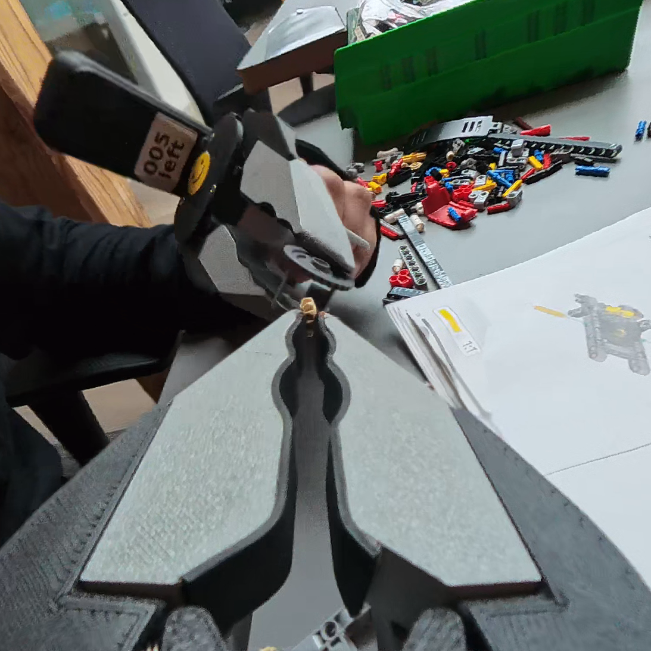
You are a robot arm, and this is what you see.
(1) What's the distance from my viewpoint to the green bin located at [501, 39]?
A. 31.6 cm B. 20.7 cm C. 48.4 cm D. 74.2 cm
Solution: C
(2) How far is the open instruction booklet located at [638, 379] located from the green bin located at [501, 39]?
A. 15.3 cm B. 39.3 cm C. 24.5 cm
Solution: B
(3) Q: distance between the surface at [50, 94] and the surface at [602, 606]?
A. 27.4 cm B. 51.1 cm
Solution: A
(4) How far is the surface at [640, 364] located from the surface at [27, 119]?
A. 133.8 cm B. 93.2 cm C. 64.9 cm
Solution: B
